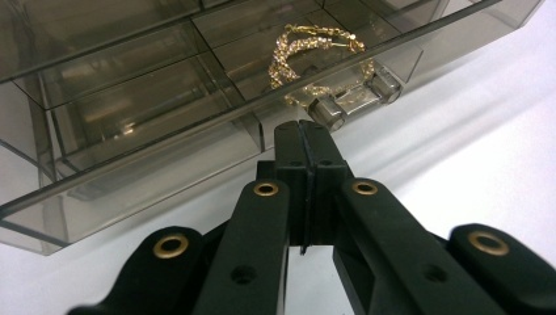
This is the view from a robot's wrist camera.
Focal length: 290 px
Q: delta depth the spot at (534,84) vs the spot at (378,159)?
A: Roughly 2.5 cm
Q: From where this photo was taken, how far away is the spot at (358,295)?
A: Roughly 6.9 cm
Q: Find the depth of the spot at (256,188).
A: Roughly 7.4 cm
